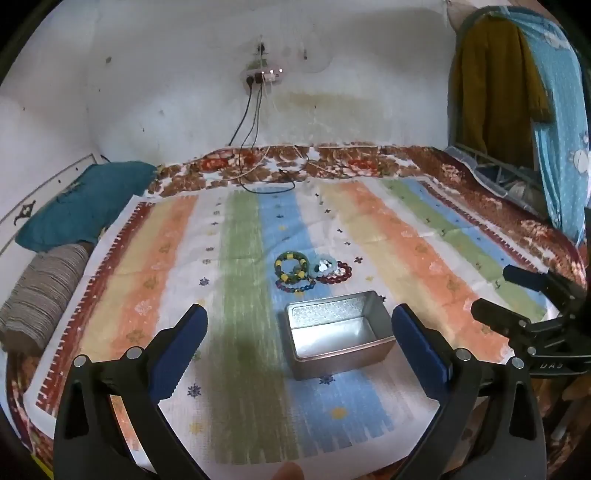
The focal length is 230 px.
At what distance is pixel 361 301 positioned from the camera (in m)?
0.337

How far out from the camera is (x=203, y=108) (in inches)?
33.87

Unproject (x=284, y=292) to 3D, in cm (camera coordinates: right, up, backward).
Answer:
(-2.8, -9.1, -41.9)

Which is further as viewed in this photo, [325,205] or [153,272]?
[325,205]

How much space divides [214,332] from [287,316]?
134 millimetres

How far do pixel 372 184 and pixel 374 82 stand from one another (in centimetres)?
60.9

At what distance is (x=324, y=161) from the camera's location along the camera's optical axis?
980mm

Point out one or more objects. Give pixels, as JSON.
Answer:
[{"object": "striped bolster", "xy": [44, 295]}, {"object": "teal pillow", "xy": [81, 205]}]

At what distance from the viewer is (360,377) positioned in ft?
0.893

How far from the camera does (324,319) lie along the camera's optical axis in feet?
1.129

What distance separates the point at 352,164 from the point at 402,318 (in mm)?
981

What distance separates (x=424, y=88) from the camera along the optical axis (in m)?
0.944

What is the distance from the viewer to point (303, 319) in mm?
333

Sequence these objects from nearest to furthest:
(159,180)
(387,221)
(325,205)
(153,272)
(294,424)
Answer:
(294,424) < (153,272) < (387,221) < (325,205) < (159,180)

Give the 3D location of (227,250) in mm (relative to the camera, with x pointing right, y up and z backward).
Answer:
(-169, -16, -517)

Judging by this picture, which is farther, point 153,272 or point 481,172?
point 481,172

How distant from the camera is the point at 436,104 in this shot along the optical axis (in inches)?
39.70

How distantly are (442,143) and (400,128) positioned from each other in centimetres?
36.9
